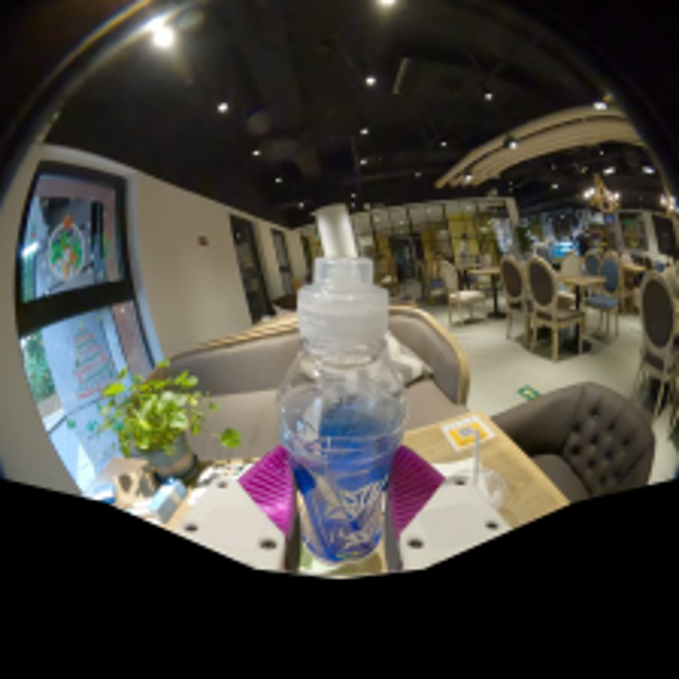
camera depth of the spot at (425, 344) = 1.3m
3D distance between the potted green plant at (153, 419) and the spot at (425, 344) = 1.2m
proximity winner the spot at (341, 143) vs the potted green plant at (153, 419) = the potted green plant at (153, 419)
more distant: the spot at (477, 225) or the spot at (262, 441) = the spot at (477, 225)
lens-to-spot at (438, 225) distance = 5.7m
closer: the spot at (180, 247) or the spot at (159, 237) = the spot at (159, 237)
